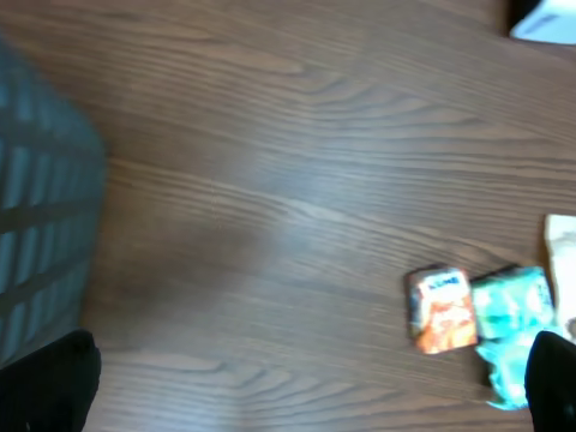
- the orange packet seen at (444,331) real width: 5.7 cm
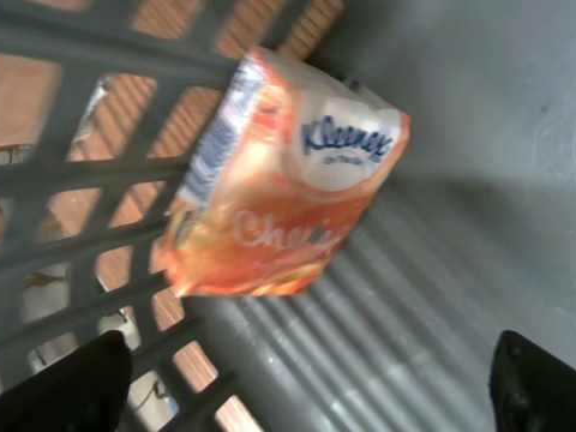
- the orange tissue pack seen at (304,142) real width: 5.3 cm
